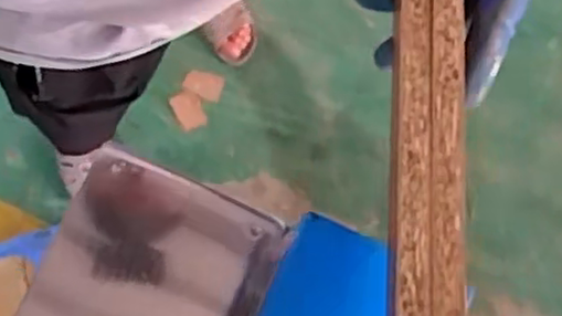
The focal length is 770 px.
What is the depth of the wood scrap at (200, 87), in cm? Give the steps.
Edge pixels: (184, 78), (222, 92)
True span ≈ 7.9 cm
Span in pixels = √((222 - 184)² + (92 - 78)²) = 40 px
Depth = focal length · true span / span in pixels = 770 · 7.9 / 40 = 152.1 cm
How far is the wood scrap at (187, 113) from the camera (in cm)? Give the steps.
Edge pixels: (180, 91), (197, 128)
True span ≈ 8.0 cm
Span in pixels = √((197 - 180)² + (128 - 91)²) = 41 px
Depth = focal length · true span / span in pixels = 770 · 8.0 / 41 = 150.2 cm
